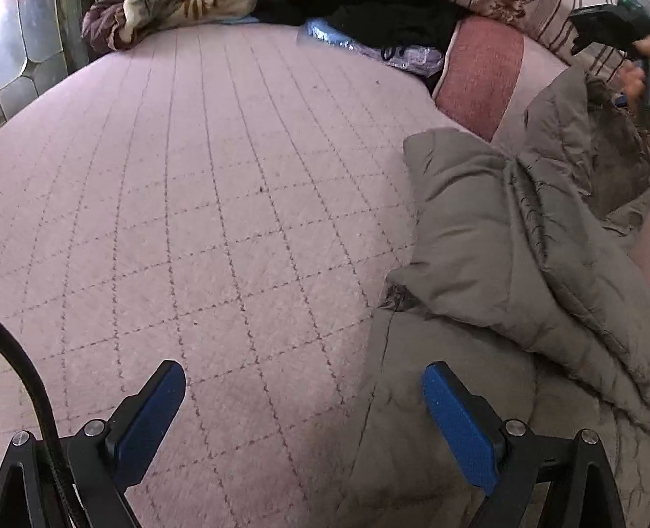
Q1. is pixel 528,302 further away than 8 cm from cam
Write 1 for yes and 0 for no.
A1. 1

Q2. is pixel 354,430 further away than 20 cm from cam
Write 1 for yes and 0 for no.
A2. 0

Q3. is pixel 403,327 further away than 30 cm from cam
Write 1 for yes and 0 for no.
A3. 0

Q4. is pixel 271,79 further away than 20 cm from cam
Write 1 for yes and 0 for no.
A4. 1

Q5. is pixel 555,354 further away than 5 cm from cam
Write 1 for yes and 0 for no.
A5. 1

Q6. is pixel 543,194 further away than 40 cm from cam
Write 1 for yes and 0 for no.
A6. 0

